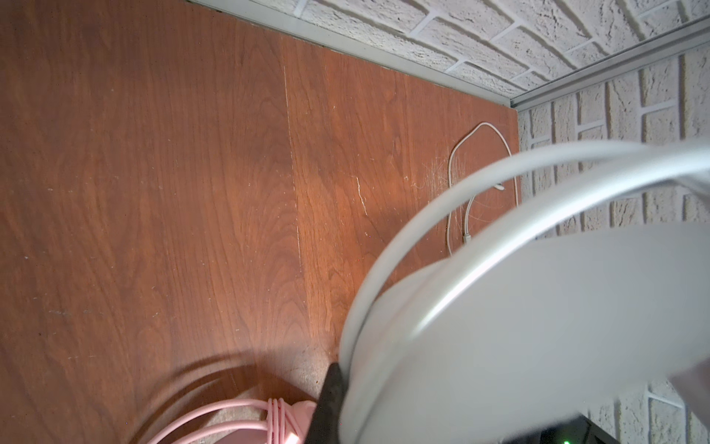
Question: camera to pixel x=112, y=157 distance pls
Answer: ~21.6 cm.

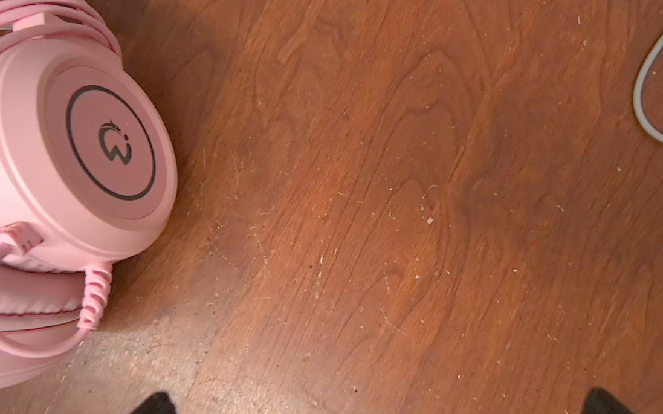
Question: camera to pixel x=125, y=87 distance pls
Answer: ~22.0 cm.

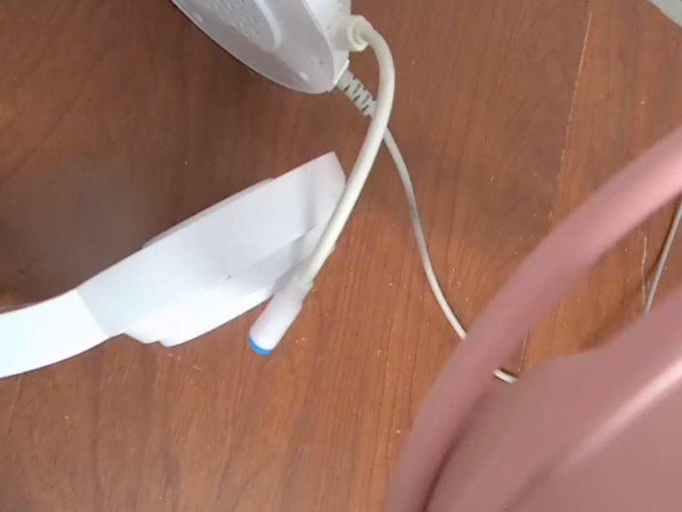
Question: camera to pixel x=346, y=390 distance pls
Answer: ~29.2 cm.

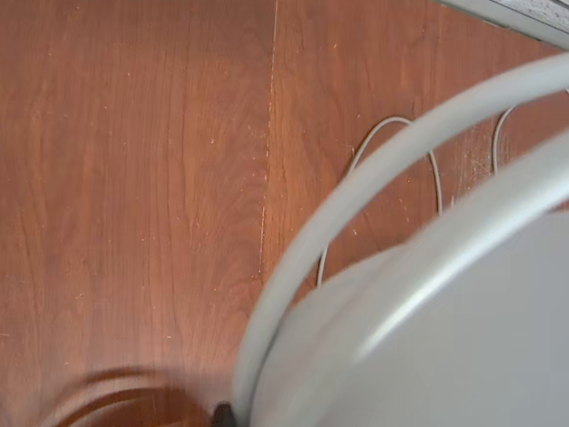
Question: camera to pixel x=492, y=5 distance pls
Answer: ~52.2 cm.

